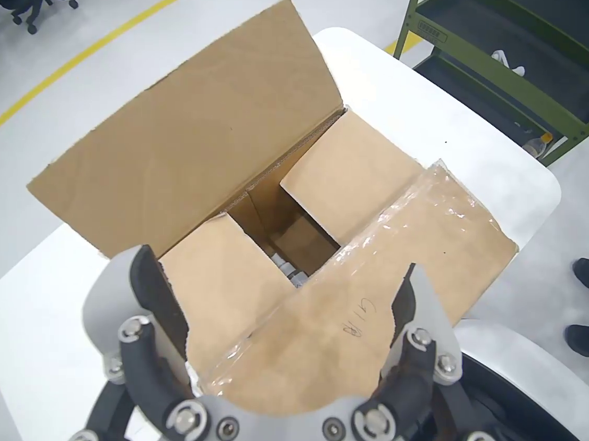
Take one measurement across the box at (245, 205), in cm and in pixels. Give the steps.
Physical size ≈ 25.2 cm
Edges: (152, 86), (320, 301)
Apparent size = √((320 − 152)² + (301 − 86)²) = 273 px
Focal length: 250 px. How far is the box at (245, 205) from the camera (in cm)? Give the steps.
Depth = focal length × physical size / apparent size = 250 × 25.2 / 273 = 23.1 cm
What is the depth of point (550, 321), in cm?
88.4
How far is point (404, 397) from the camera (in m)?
0.07
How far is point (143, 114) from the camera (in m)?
0.23
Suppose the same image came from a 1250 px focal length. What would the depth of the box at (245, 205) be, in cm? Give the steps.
Depth = focal length × physical size / apparent size = 1250 × 25.2 / 273 = 115.4 cm
